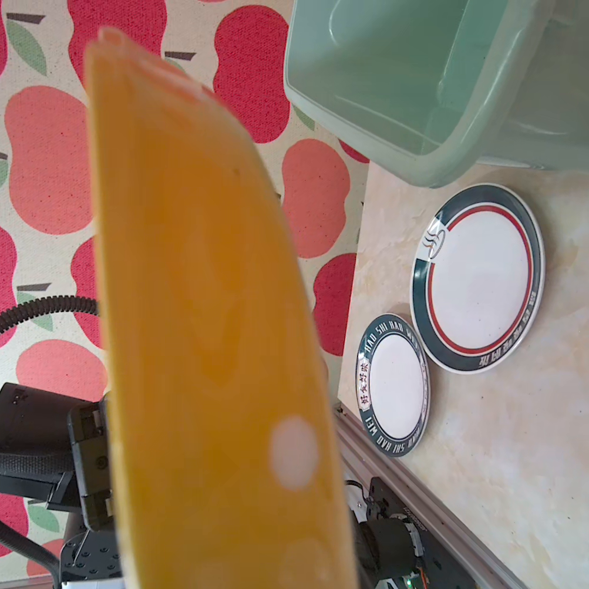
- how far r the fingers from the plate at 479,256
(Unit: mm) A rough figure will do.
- I estimate 397 millimeters.
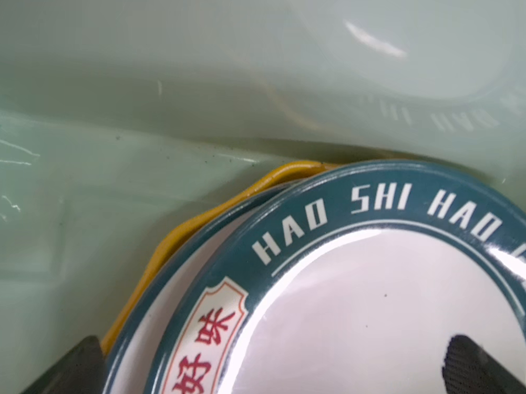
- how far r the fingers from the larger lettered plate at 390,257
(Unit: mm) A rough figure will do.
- I estimate 73 millimeters.
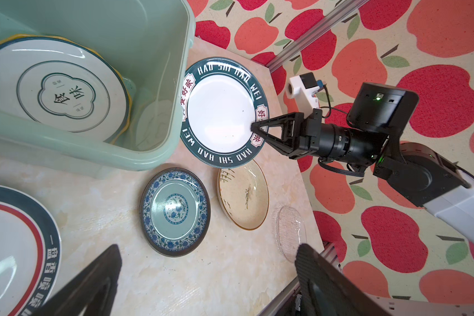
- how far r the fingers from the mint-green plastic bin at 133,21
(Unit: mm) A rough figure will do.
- I estimate 331 millimeters.
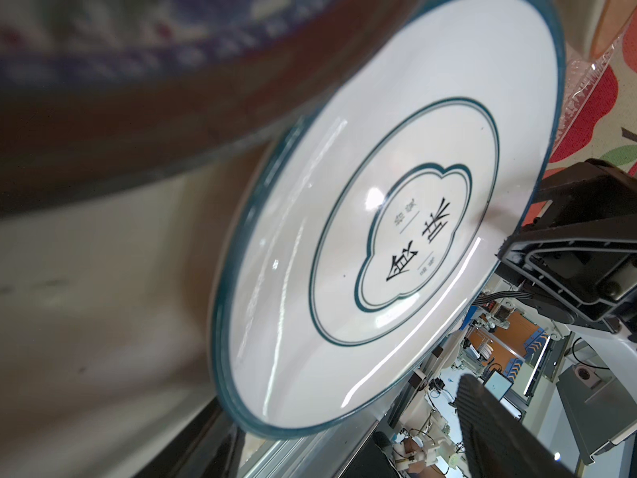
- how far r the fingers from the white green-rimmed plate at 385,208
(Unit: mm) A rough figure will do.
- I estimate 62 millimeters.
